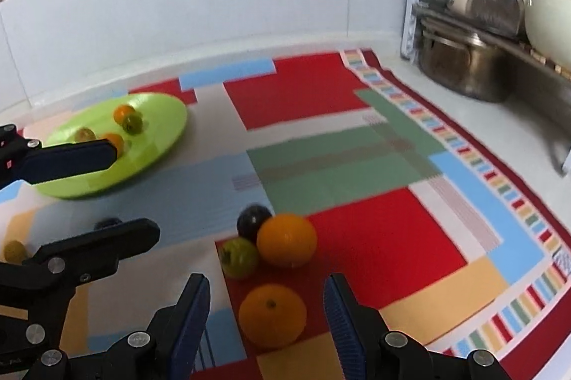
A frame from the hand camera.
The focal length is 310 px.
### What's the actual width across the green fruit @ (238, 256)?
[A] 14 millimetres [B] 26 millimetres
[B]

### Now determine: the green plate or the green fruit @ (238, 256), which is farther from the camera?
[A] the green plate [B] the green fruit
[A]

